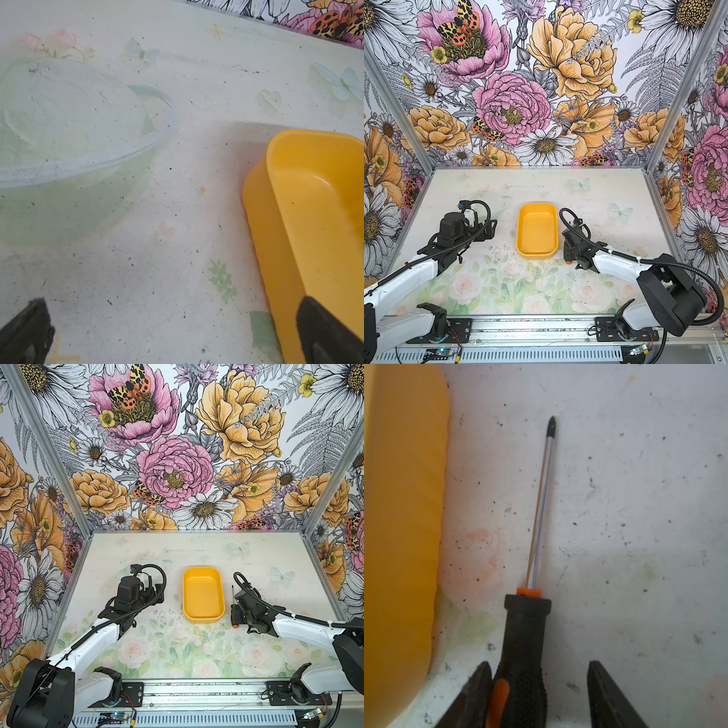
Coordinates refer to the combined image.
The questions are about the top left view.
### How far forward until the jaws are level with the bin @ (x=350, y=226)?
17.9 centimetres

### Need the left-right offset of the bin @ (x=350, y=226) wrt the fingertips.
21.1 centimetres to the right

